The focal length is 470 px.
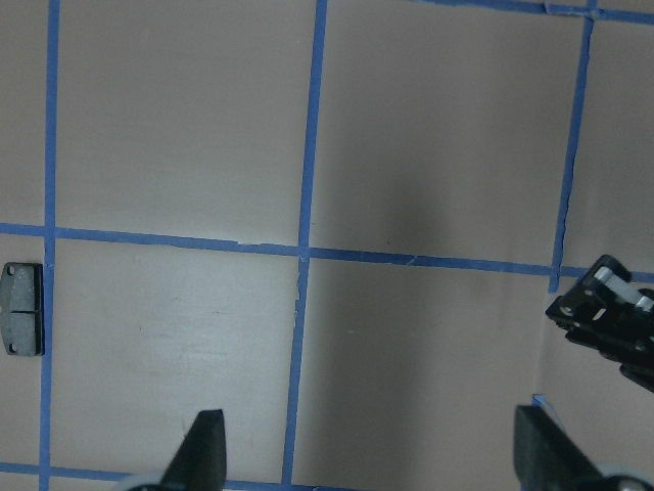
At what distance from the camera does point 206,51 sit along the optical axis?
430 mm

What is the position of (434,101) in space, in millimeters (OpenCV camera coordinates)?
(96, -132, 438)

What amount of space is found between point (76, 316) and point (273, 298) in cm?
19.0

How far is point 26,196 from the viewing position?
441mm

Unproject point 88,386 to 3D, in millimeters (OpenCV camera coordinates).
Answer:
(-237, 138, 460)

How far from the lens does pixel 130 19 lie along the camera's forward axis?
16.77 inches

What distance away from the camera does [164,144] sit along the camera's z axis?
43.8 centimetres

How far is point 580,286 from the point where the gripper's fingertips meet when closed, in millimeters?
219

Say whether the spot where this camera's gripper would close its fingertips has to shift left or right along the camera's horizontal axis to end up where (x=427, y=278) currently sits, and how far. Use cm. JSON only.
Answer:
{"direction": "right", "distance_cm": 8.1}

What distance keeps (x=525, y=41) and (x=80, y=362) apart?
20.44 inches

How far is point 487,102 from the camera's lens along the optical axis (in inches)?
17.27

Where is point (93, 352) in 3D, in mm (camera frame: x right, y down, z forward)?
(-230, 104, 457)

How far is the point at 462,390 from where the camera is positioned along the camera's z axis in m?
0.466

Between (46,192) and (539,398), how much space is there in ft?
1.684

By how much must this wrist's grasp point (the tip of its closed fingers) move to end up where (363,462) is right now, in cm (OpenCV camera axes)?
(2.0, 16.0, 31.2)

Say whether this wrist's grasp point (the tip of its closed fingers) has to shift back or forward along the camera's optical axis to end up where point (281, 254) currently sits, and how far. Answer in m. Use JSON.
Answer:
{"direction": "forward", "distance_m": 0.290}

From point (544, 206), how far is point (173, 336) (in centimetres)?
37.6

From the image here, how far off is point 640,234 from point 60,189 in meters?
0.552

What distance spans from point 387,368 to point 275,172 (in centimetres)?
21.9

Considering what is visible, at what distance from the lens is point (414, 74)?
435mm

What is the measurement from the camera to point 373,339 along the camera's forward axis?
1.509ft

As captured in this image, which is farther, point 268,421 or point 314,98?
point 268,421

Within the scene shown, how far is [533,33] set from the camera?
1.420 feet
